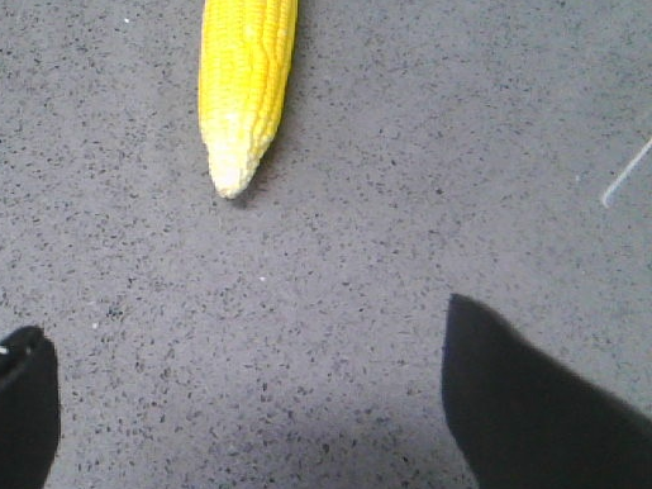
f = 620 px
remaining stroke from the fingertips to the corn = 23.8 cm.
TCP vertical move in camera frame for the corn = Up.
